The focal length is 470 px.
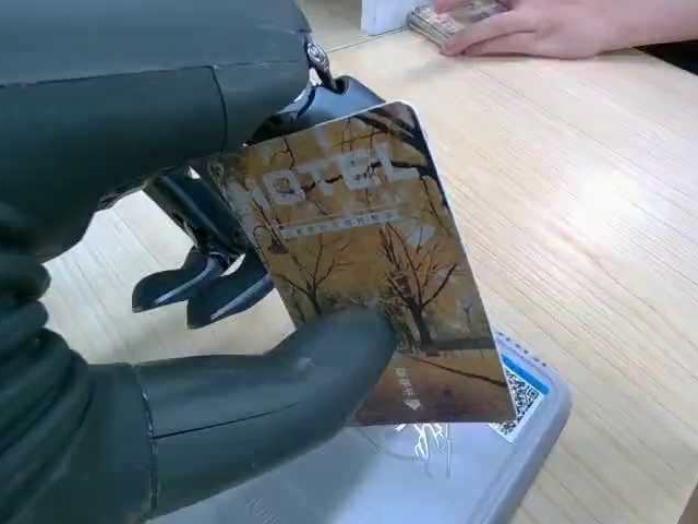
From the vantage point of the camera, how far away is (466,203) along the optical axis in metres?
0.21

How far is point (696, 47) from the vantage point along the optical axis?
33.8cm

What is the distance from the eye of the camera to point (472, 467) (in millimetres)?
119

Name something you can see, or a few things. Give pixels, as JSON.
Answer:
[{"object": "card", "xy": [371, 263]}, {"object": "QR sticker", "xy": [519, 400]}]

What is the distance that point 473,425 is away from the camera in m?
0.13

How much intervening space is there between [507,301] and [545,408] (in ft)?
0.16

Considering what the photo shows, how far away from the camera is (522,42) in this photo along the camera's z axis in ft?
1.05

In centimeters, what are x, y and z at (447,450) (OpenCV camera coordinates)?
(2.6, 5.0, 12.2)

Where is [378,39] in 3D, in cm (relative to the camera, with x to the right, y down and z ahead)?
(2.2, -16.3, 34.1)

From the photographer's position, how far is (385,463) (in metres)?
0.12

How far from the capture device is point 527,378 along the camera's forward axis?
13.4 centimetres

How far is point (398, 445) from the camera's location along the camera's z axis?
0.12m
